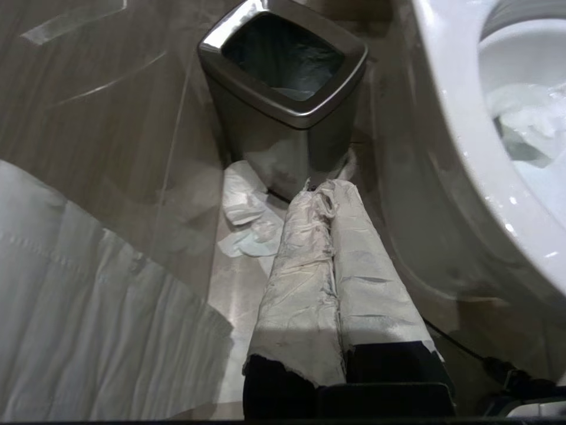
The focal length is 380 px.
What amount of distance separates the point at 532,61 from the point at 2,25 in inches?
22.39

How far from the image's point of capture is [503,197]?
1.038ft

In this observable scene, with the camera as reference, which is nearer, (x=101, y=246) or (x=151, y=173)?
(x=101, y=246)

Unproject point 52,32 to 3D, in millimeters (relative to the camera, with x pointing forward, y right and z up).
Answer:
(273, -163, 127)

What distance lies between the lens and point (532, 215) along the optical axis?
30.9cm

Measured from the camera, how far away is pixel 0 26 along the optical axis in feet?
0.757

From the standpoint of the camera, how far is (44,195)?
13.9cm

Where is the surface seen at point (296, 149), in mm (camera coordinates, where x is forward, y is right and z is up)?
(574, 21, 94)

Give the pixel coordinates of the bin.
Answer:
(287,88)

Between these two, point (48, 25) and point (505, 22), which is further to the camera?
point (505, 22)

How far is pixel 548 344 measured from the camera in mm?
652

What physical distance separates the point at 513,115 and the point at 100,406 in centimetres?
56.5

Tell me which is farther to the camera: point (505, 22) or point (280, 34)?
point (280, 34)

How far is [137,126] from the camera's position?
1.339 feet

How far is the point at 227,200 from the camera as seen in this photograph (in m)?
0.752

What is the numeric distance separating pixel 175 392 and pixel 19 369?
210 mm

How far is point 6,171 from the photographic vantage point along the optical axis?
12.6 cm

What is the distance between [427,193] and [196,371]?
15.43 inches
